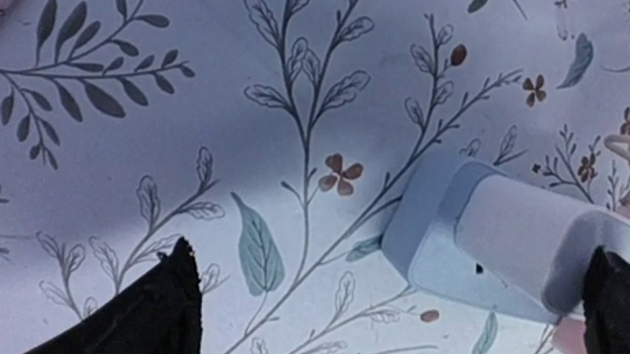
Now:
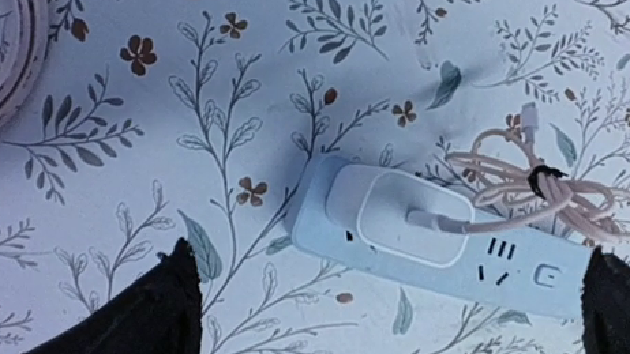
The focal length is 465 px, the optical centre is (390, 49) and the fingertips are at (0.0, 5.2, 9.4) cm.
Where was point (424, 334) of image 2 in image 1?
out of view
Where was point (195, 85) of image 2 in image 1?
[283, 12]
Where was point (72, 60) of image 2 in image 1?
out of view
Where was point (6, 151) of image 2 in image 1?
out of view
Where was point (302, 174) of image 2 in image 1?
[411, 158]
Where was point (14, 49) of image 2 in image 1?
out of view
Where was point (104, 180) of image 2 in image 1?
[123, 138]
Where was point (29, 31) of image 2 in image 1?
out of view
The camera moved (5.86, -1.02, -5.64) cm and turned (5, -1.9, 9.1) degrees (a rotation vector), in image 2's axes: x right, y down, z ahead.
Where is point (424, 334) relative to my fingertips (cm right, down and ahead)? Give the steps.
In image 1: out of view, so can't triangulate
Depth by eye ≈ 21.3 cm
Right of the camera ≈ 1.8 cm
Down from the camera ≈ 15.0 cm
From the fingertips = (right, down, depth) - fingertips = (1.8, 15.0, 21.3) - (0.0, 5.2, 9.4) = (1.8, 9.8, 11.9) cm
If I closed now, would that point be between the fingertips? no
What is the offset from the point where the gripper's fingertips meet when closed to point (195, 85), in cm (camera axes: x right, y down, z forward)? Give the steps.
In image 1: (283, 12)
Lens distortion: too large to triangulate
Depth by eye ≈ 19.4 cm
Right of the camera ≈ -8.6 cm
Down from the camera ≈ 1.6 cm
From the fingertips = (right, down, depth) - fingertips = (-8.6, 1.6, 19.4) - (0.0, 5.2, 9.4) = (-8.6, -3.6, 10.0) cm
If I closed now, would that point be between the fingertips? no
